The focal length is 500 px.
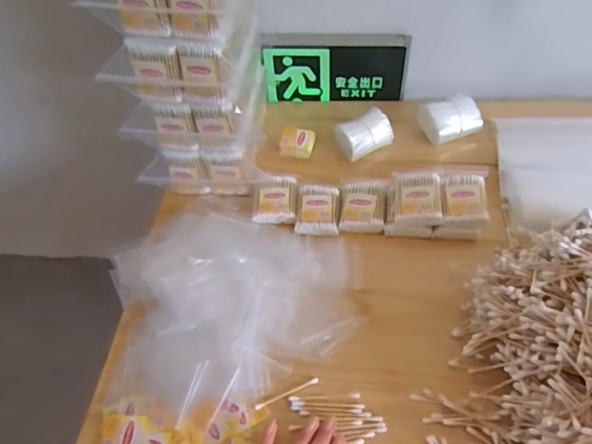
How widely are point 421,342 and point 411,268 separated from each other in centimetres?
9.3

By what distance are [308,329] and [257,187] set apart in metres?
0.218

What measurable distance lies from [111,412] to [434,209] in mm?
425

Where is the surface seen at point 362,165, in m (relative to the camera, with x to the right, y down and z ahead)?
(0.098, -0.083, 0.727)

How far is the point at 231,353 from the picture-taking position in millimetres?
526

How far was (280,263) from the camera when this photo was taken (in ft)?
1.900

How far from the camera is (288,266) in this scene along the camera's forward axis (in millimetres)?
578

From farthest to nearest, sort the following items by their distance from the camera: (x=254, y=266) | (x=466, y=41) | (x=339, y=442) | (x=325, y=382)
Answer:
1. (x=466, y=41)
2. (x=254, y=266)
3. (x=325, y=382)
4. (x=339, y=442)

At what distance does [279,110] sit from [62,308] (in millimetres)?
826

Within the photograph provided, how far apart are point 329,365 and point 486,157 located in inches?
15.77

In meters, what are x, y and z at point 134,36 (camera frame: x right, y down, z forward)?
(-0.172, -0.199, 0.532)

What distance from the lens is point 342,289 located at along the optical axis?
57.2 centimetres

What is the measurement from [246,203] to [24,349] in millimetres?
883

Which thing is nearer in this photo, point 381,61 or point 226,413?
point 226,413

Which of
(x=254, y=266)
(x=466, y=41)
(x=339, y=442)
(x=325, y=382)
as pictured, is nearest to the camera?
(x=339, y=442)

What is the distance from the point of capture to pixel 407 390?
19.78 inches

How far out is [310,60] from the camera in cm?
75.0

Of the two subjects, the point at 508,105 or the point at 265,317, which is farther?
the point at 508,105

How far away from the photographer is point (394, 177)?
2.178 feet

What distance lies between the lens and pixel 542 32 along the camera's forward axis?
0.694 m

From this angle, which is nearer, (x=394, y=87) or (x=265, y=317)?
(x=265, y=317)

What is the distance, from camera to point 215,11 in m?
0.513

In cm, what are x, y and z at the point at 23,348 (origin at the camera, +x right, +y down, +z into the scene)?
(-66.9, 31.1, 122.2)
